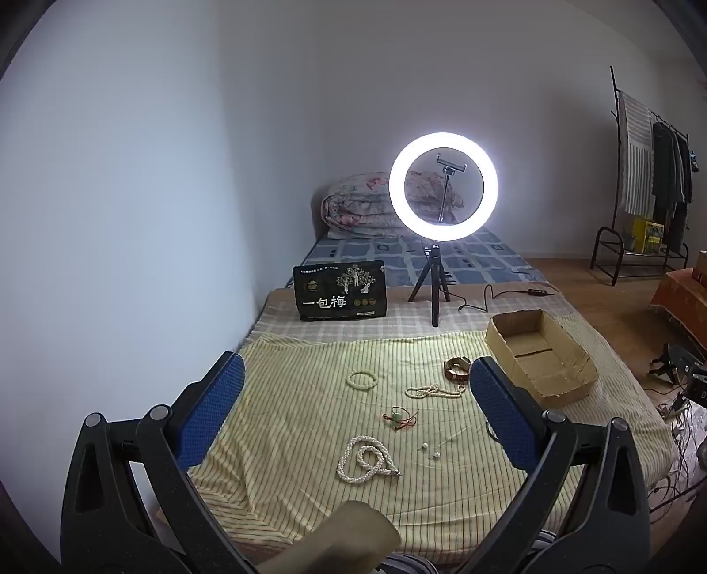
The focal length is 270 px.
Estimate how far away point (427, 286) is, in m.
0.86
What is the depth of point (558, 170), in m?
1.51
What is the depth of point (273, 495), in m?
0.29
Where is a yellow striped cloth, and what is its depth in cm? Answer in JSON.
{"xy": [268, 481], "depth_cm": 31.2}
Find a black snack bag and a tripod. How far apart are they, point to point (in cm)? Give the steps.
Black snack bag: at (327, 289), depth ≈ 69.9 cm
Tripod: at (433, 264), depth ≈ 67.8 cm
Gap in the image plane ≈ 27.8 cm
Depth gap = 69.9 - 67.8 = 2.1 cm
Distance = √(gap in the image plane² + depth gap²) = √(27.8² + 2.1²) = 27.9 cm
